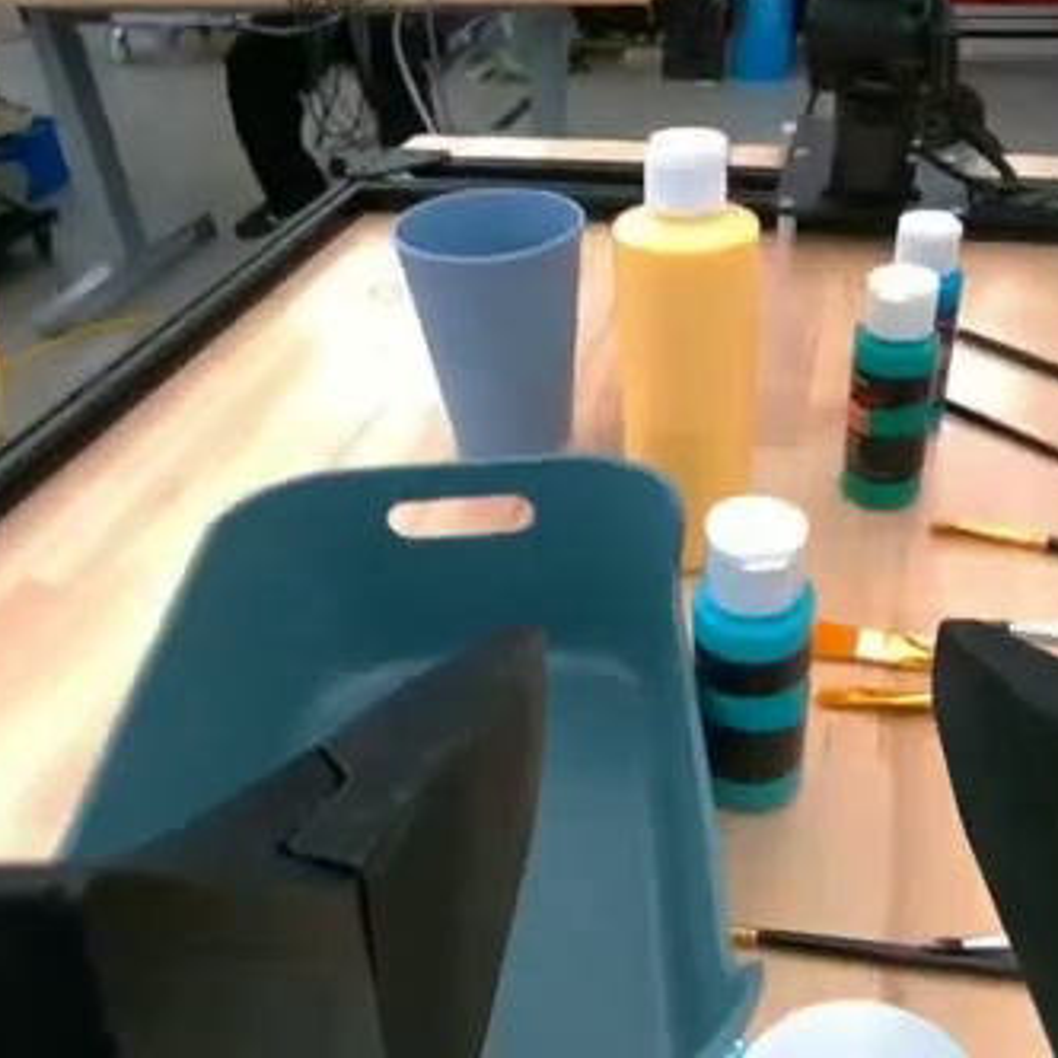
the small teal-banded bottle seen at column 753, row 597 width, estimated: 3 centimetres
the yellow bottle seen at column 689, row 262 depth estimate: 33 centimetres
closest to lens, the small teal-banded bottle seen at column 753, row 597 or the blue cup seen at column 505, row 336: The small teal-banded bottle
